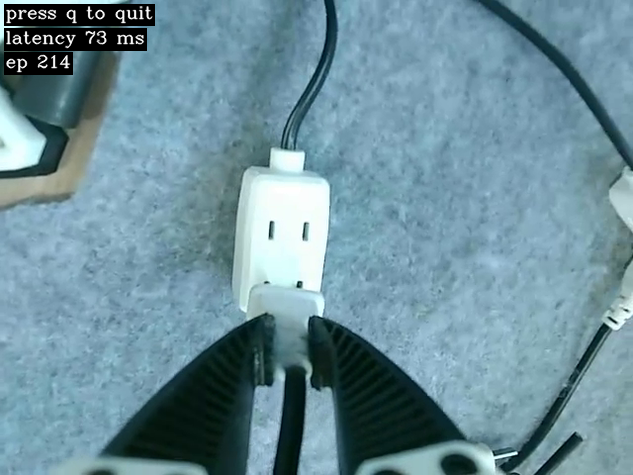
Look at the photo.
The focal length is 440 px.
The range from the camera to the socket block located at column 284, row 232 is 14.2cm.
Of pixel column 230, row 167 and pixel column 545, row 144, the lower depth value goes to pixel column 230, row 167.
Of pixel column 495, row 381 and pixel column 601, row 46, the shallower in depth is pixel column 601, row 46.
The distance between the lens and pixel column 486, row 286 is 19.5cm.
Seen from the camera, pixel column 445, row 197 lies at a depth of 17.8cm.
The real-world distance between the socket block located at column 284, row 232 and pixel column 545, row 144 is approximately 11.5cm.
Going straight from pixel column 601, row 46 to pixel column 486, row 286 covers 10.5cm.
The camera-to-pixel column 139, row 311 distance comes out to 16.4cm.
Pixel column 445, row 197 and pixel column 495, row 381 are 9.7cm apart.
